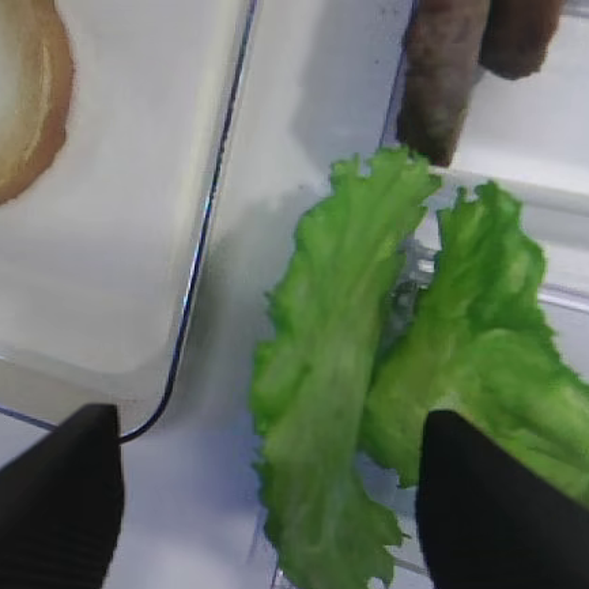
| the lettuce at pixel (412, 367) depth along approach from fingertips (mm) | 53 |
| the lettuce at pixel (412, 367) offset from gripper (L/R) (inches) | 1.4 to the right |
